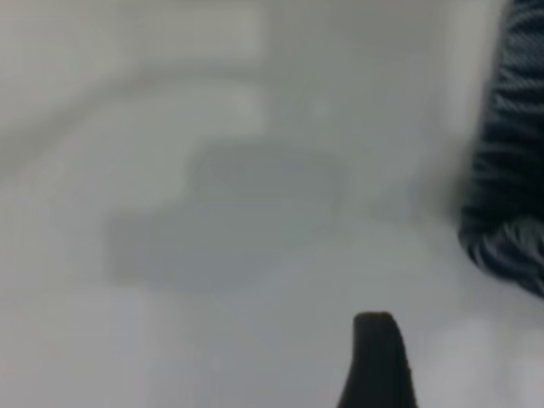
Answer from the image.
**Question:** From this vantage point, how far off is the point at column 456, row 351? I need it in inches.
**Answer:** Roughly 11.5 in from the viewpoint.

**Question:** How much distance separates the camera from the point at column 281, row 139? I need it in inches.
**Answer:** Close to 10.9 in.

**Question:** Estimate how far from the lens the point at column 291, row 17 is. I need it in inches.
**Answer:** The point at column 291, row 17 sits about 10.6 in away.

**Question:** Distance from the point at column 536, row 167 to the point at column 185, row 394? I need it in inches.
**Answer:** They're about 6.8 in apart.

**Question:** In this picture, how far from the camera is the point at column 185, row 394? I need it in inches.
**Answer:** The camera is 11.6 in from the point at column 185, row 394.

**Question:** distance from camera to the point at column 536, row 167? I need it in inches.
**Answer:** Roughly 10.4 in.

**Question:** Tell me the distance between the camera and the point at column 195, row 261. I need it in inches.
**Answer:** Roughly 11.2 in from the viewpoint.

**Question:** How far into the scene is the point at column 68, row 302, counting from the camera? I need it in inches.
**Answer:** The depth is 11.3 in.

